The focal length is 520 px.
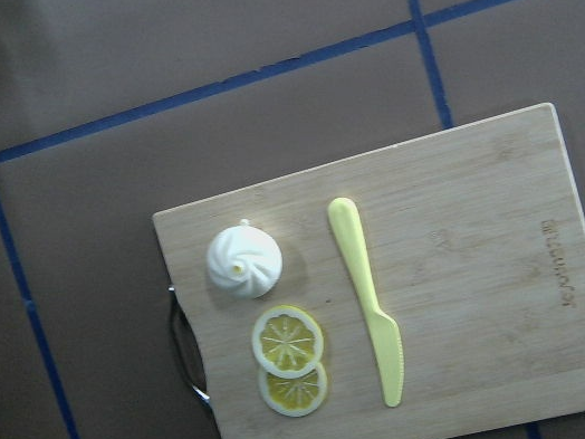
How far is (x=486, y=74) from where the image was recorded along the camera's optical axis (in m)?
0.399

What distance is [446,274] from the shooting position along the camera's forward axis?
408 millimetres

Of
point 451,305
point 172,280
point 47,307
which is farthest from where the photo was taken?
point 47,307

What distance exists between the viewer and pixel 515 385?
0.410 metres

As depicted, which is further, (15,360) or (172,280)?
(15,360)

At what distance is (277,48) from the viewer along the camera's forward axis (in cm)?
42.6

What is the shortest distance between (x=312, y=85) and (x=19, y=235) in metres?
0.305

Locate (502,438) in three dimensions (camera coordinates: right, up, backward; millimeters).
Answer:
(173, -179, -427)

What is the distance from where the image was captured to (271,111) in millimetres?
432

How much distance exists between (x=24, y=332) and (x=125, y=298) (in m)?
0.112

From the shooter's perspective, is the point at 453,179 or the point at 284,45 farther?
the point at 284,45

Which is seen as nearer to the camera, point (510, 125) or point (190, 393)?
point (510, 125)

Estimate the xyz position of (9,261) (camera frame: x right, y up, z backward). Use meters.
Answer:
(-0.267, -0.040, -0.494)

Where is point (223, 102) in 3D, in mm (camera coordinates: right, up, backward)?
(-58, 100, -439)

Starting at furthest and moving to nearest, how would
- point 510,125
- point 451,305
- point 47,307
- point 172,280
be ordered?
point 47,307 > point 172,280 > point 451,305 > point 510,125

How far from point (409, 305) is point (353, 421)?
0.363ft

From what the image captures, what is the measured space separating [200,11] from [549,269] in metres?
0.349

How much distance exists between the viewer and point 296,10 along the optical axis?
419mm

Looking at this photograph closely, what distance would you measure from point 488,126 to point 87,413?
0.439 metres

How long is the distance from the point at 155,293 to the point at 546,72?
37.2 cm

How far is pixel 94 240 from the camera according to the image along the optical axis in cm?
47.5

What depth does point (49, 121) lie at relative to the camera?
0.469 meters

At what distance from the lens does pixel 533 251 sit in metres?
0.394
